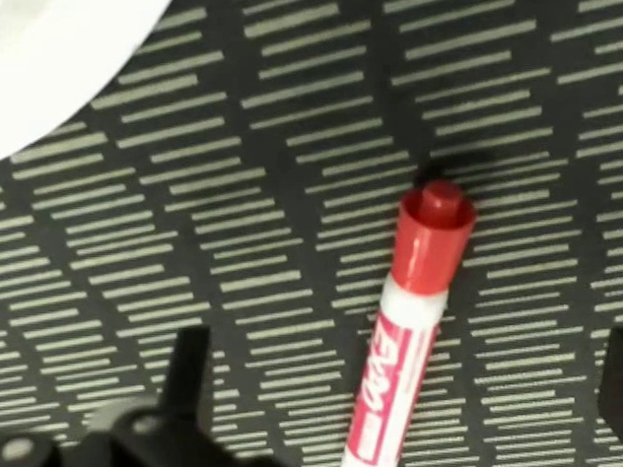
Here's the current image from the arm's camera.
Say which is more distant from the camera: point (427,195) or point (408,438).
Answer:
Point (408,438)
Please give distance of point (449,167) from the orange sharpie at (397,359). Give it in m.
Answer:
0.05 m
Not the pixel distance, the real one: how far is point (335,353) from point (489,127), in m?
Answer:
0.09 m
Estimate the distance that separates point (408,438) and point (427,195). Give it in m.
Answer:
0.11 m
